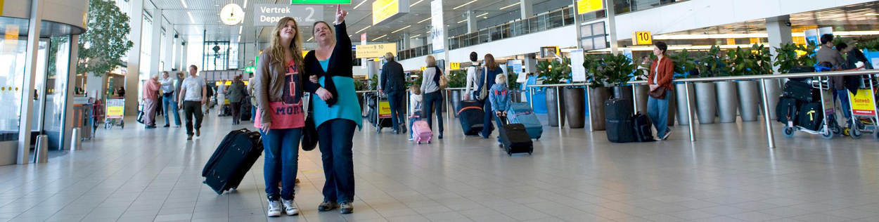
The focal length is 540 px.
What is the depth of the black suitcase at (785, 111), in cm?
703.1
